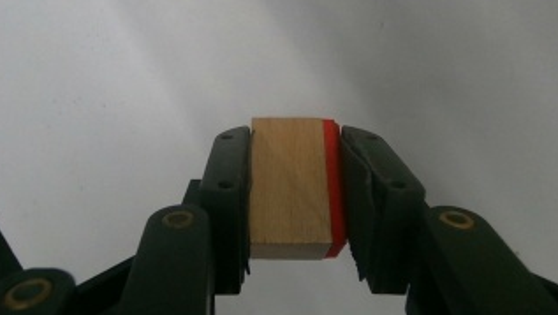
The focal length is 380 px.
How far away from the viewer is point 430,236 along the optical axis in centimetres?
6.6

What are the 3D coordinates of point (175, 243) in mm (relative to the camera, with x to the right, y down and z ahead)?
(-17, 14, 62)

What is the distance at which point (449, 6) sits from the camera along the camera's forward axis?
0.152m

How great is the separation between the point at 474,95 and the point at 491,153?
0.93 inches

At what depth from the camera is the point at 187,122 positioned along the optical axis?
15.7cm

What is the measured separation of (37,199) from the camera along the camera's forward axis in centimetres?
15.9

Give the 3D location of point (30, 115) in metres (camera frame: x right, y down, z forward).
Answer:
(-0.107, -0.018, 0.160)

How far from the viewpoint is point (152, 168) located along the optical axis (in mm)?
157

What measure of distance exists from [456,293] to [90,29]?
165 mm

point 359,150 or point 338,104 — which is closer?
point 359,150

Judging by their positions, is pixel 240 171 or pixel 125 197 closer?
pixel 240 171

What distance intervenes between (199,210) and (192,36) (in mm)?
108

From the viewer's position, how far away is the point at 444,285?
0.059 metres

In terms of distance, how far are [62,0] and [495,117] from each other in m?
0.185

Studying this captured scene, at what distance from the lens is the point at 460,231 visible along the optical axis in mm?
67

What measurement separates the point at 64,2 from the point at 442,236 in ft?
0.566

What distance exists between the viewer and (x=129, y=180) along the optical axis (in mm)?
158

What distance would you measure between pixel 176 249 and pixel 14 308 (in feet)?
0.075

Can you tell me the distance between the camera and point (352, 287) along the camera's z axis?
0.154m

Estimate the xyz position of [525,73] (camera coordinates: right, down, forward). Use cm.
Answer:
(9.6, -3.3, 15.1)
